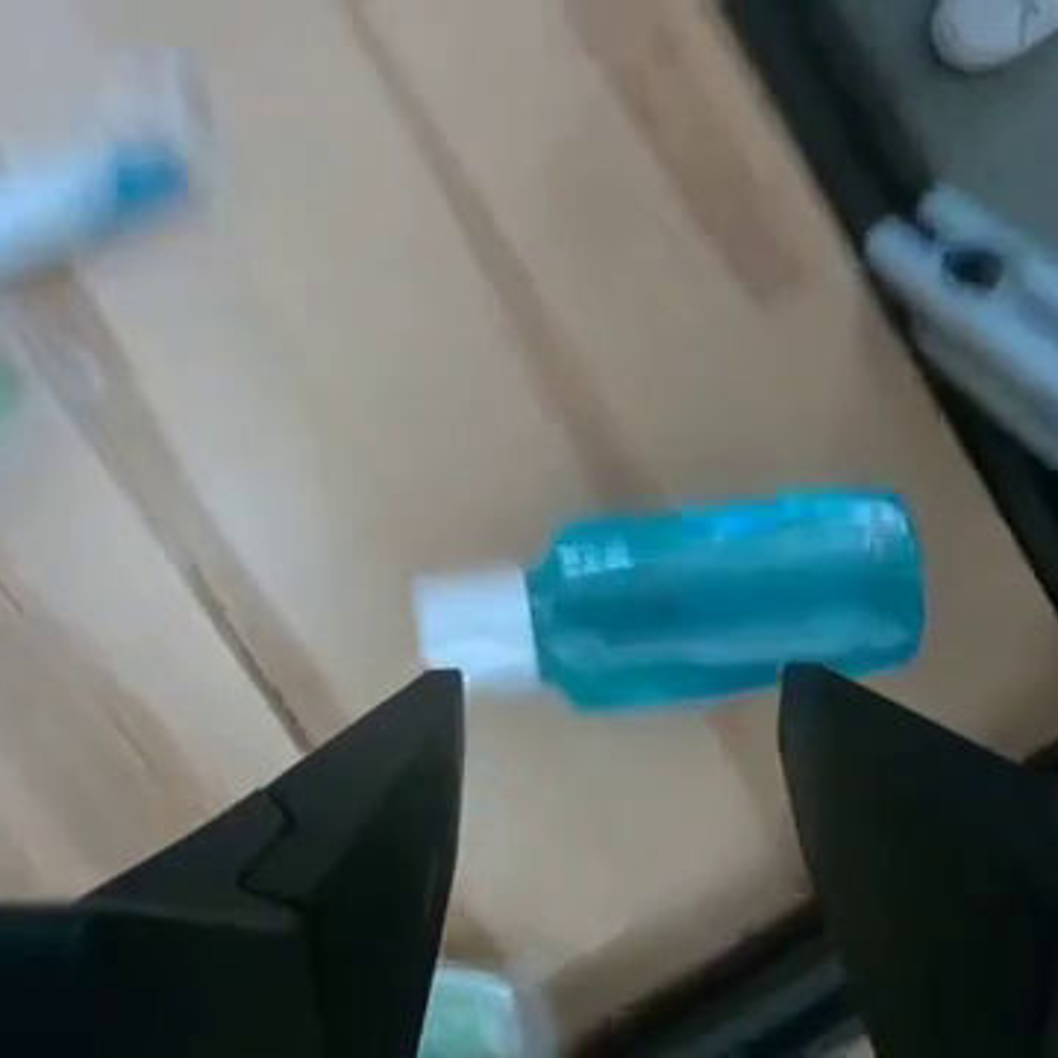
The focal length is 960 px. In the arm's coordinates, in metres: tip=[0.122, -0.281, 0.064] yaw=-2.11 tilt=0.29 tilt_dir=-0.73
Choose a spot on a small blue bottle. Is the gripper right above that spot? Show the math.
Small blue bottle: pixel (668, 606)
Going straight down, the gripper lands at: (588, 628)
Offset right in the picture ≈ 0.014 m
Offset up in the picture ≈ 0.004 m
Picture right, in the arm's axes = (cos(yaw), sin(yaw)) = (cos(-2.11), sin(-2.11)) = (-0.513, -0.858)
Picture up, in the arm's axes = (-sin(yaw), cos(yaw)) = (0.858, -0.513)
Move = offset right × picture right + offset up × picture up = 0.014 × (-0.513, -0.858) + 0.004 × (0.858, -0.513) = (-0.004, -0.014) m
New position = tip + move = (0.122, -0.281) + (-0.004, -0.014) = (0.118, -0.295) m
Length of the move = √((-0.004)² + (-0.014)²) = 0.015 m
Lined up (within 0.02 m)? 0.015 < 0.02, so yes
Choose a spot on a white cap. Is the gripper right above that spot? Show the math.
White cap: pixel (471, 603)
Going straight down, the gripper lands at: (588, 628)
Offset right in the picture ≈ -0.020 m
Offset up in the picture ≈ 0.003 m
Picture right, in the arm's axes = (cos(yaw), sin(yaw)) = (cos(-2.11), sin(-2.11)) = (-0.513, -0.858)
Picture up, in the arm's axes = (-sin(yaw), cos(yaw)) = (0.858, -0.513)
Move = offset right × picture right + offset up × picture up = -0.020 × (-0.513, -0.858) + 0.003 × (0.858, -0.513) = (0.013, 0.016) m
New position = tip + move = (0.122, -0.281) + (0.013, 0.016) = (0.135, -0.265) m
Length of the move = √(0.013² + 0.016²) = 0.021 m
Lined up (within 0.02 m)? 0.021 ≥ 0.02, so no
